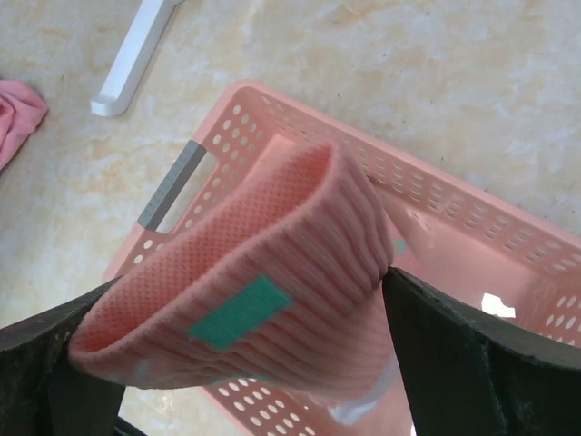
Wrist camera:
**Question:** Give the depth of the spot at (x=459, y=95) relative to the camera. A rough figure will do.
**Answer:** Its depth is about 34cm.

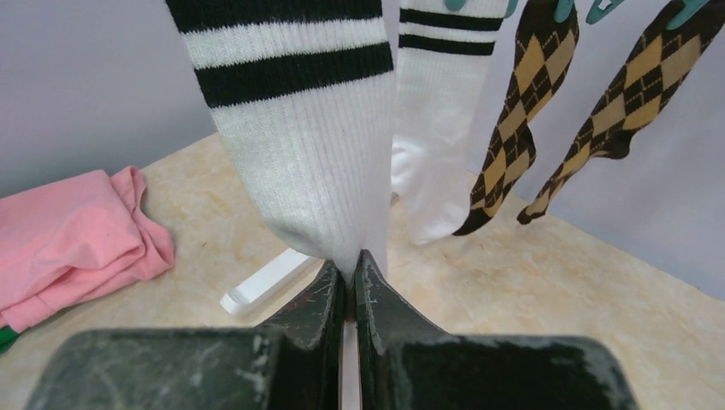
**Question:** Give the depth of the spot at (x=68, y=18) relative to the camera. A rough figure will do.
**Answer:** Its depth is about 47cm.

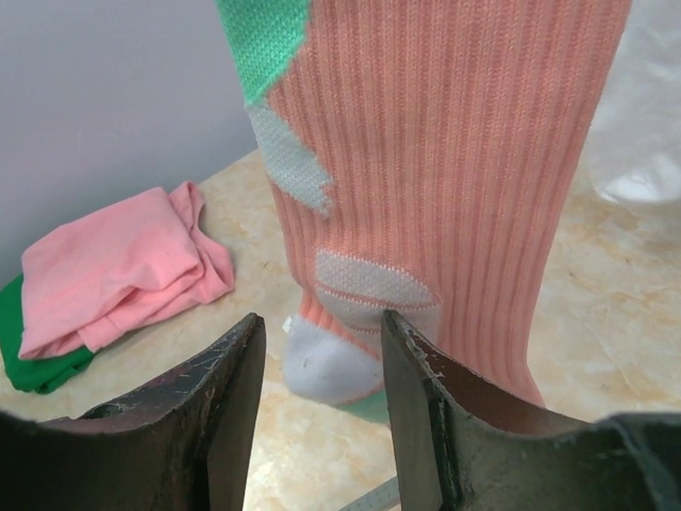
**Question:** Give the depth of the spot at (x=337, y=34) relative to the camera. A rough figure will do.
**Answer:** Its depth is about 10cm.

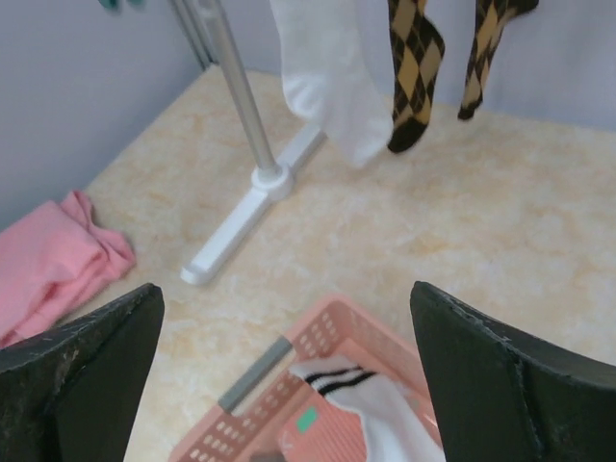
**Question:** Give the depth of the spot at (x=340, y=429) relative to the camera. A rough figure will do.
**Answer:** Its depth is about 35cm.

